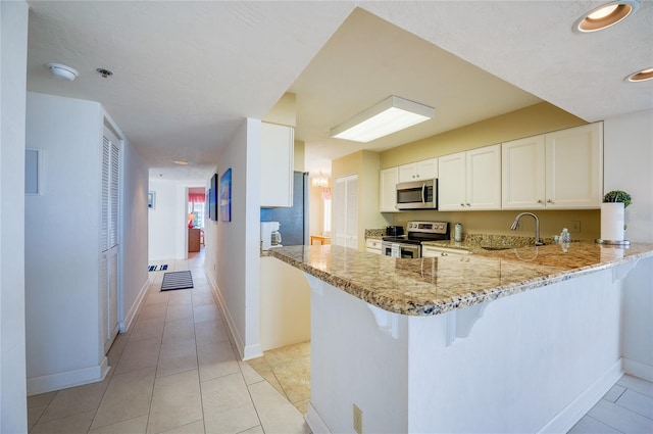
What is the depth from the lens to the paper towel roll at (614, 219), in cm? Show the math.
Edge pixels: (612, 202), (612, 241)
Physical size across the view: about 29.8 cm
Apparent size = 241 - 202 = 39 px
Focal length: about 280 px
Depth = focal length * physical size / apparent size = 280 * 29.8 / 39 = 213.9 cm
